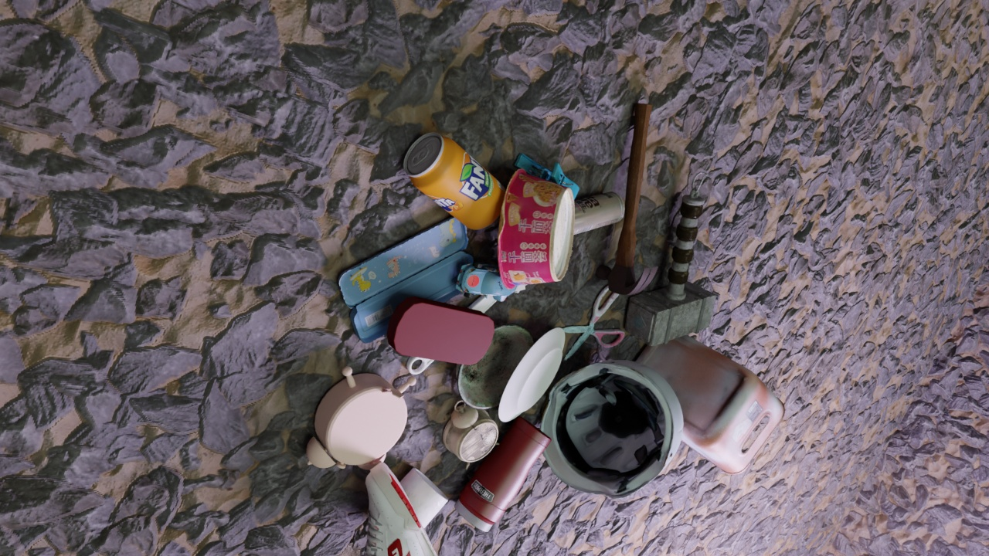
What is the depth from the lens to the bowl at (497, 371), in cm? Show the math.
Edge pixels: (513, 324), (468, 405)
Real size parallel to the image plane ~ 15.3 cm
Size in the image = sqrt((513 - 468)**2 + (405 - 324)**2) = 93 px
Focal length ~ 710 px
Distance from the camera = focal length * real size / size in the image = 710 * 15.3 / 93 = 116.8 cm
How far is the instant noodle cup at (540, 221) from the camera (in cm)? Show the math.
Edge pixels: (522, 169), (515, 288)
Real size parallel to the image plane ~ 17.4 cm
Size in the image = sqrt((522 - 515)**2 + (288 - 169)**2) = 119 px
Distance from the camera = focal length * real size / size in the image = 710 * 17.4 / 119 = 103.8 cm
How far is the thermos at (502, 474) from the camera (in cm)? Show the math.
Edge pixels: (532, 425), (469, 523)
Real size parallel to the image plane ~ 21.2 cm
Size in the image = sqrt((532 - 469)**2 + (523 - 425)**2) = 117 px
Distance from the camera = focal length * real size / size in the image = 710 * 21.2 / 117 = 128.6 cm
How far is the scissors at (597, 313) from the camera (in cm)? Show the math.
Edge pixels: (608, 286), (563, 359)
Real size parallel to the image plane ~ 15.9 cm
Size in the image = sqrt((608 - 563)**2 + (359 - 286)**2) = 86 px
Distance from the camera = focal length * real size / size in the image = 710 * 15.9 / 86 = 131.3 cm
